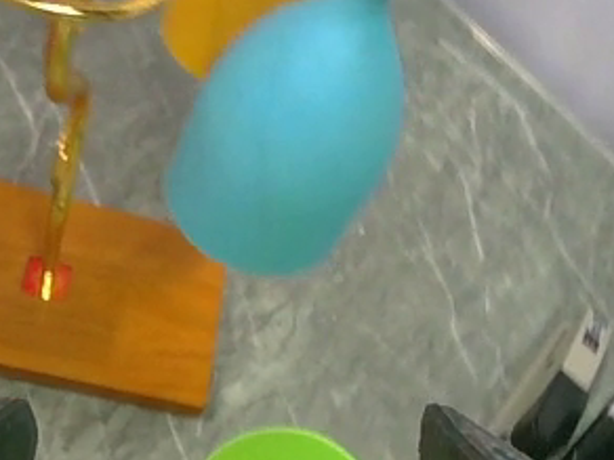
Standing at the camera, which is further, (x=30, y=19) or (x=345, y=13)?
(x=30, y=19)

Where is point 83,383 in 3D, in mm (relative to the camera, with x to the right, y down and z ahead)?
(-127, 87, 456)

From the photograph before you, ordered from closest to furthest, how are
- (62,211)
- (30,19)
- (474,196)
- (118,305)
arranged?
(62,211)
(118,305)
(30,19)
(474,196)

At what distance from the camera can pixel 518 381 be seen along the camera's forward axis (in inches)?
22.91

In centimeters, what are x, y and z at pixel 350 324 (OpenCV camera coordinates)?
(2.9, 6.5, 55.9)

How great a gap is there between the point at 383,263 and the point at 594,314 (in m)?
0.18

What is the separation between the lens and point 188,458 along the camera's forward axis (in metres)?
0.47

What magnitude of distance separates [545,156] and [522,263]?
0.12m

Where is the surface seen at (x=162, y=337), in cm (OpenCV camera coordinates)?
(-8.6, 6.4, 48.6)

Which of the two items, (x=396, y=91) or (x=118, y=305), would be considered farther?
(x=118, y=305)

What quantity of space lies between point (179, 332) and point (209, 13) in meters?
0.20

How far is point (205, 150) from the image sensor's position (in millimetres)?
313

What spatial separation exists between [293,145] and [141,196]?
294 mm

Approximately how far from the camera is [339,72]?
0.28 meters

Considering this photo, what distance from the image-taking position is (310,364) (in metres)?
0.53

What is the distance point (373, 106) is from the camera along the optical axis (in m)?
0.28

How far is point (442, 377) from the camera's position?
0.56 metres

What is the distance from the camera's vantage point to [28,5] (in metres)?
0.17

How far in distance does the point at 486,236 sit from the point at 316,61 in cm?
39.7

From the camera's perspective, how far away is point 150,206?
556mm

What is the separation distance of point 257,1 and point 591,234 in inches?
17.08

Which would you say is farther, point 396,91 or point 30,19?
point 30,19

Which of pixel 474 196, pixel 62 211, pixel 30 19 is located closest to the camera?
pixel 62 211
